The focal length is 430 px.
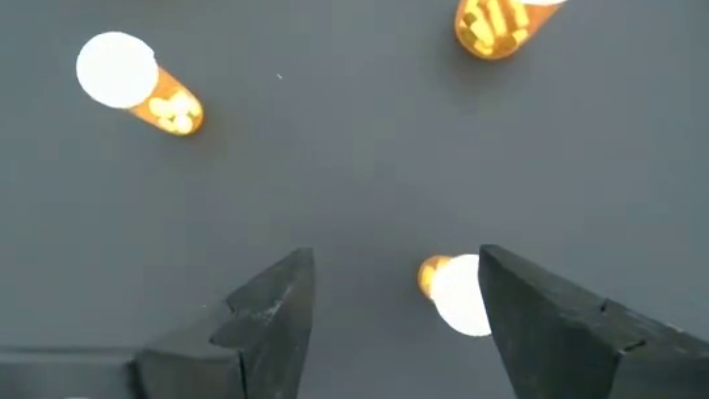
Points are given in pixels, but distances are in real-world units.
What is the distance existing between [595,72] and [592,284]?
0.346ft

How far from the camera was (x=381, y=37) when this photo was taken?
21.7 centimetres

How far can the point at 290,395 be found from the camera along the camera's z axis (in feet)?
0.277

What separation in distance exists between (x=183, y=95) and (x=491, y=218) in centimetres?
15.6

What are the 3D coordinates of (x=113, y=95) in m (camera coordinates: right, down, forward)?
(-0.087, -0.038, 0.151)

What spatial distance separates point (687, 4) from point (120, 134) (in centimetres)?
29.8

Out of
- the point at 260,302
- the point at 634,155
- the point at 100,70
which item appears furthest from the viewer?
the point at 634,155

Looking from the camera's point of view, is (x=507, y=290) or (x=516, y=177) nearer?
(x=507, y=290)

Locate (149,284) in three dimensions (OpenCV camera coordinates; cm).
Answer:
(-10.0, 4.1, 20.7)

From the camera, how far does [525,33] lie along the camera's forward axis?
18.7 cm

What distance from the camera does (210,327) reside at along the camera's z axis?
64mm

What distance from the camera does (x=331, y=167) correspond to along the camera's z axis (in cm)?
21.1

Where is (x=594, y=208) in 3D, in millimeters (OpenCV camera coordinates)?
(117, 4, 207)

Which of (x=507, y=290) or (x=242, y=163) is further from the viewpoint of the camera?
(x=242, y=163)

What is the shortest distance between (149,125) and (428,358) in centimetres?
18.0

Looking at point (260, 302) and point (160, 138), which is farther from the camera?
point (160, 138)

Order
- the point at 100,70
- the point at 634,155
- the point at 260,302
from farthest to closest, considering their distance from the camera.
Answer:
the point at 634,155 → the point at 100,70 → the point at 260,302

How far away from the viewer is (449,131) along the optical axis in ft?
0.694

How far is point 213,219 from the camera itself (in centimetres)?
21.0

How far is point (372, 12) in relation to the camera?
0.218 m

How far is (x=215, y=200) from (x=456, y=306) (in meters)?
0.127

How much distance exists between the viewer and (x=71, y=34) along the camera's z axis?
0.219m

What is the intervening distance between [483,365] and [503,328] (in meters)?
0.123
